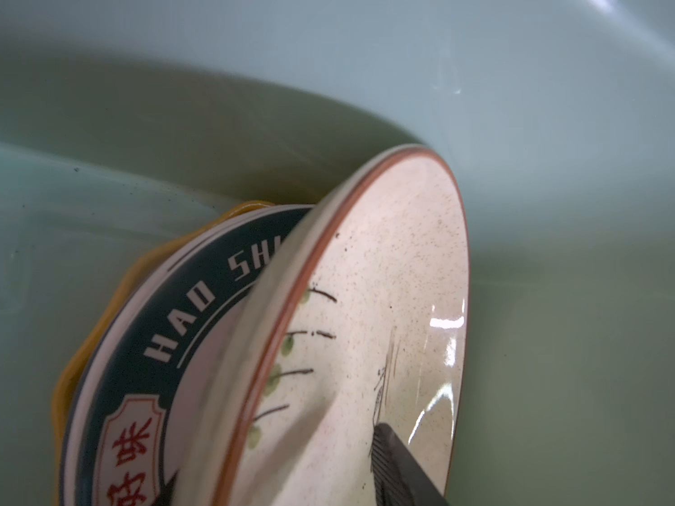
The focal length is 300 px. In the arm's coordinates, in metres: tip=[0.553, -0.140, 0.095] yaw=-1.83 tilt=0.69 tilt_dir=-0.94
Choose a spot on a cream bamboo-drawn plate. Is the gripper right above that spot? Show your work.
Cream bamboo-drawn plate: at (344, 356)
Where the gripper would land: (297, 440)
Offset right in the picture ≈ 0.018 m
Offset up in the picture ≈ 0.021 m
Picture right, in the arm's axes = (cos(yaw), sin(yaw)) = (cos(-1.83), sin(-1.83)) = (-0.256, -0.967)
Picture up, in the arm's axes = (-sin(yaw), cos(yaw)) = (0.967, -0.256)
Move = offset right * picture right + offset up * picture up = 0.018 * (-0.256, -0.967) + 0.021 * (0.967, -0.256) = (0.016, -0.023) m
Goal = tip + move = (0.553, -0.140) + (0.016, -0.023) = (0.569, -0.163) m
Length of the move = sqrt(0.016^2 + (-0.023)^2) = 0.028 m
Lined up (within 0.02 m)? 0.028 >= 0.02, so no
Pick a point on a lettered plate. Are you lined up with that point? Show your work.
Lettered plate: at (196, 288)
Where the gripper would land: (297, 440)
Offset right in the picture ≈ -0.026 m
Offset up in the picture ≈ 0.044 m
Picture right, in the arm's axes = (cos(yaw), sin(yaw)) = (cos(-1.83), sin(-1.83)) = (-0.256, -0.967)
Picture up, in the arm's axes = (-sin(yaw), cos(yaw)) = (0.967, -0.256)
Move = offset right * picture right + offset up * picture up = -0.026 * (-0.256, -0.967) + 0.044 * (0.967, -0.256) = (0.049, 0.014) m
Goal = tip + move = (0.553, -0.140) + (0.049, 0.014) = (0.602, -0.126) m
Length of the move = sqrt(0.049^2 + 0.014^2) = 0.051 m
Lined up (within 0.02 m)? 0.051 >= 0.02, so no
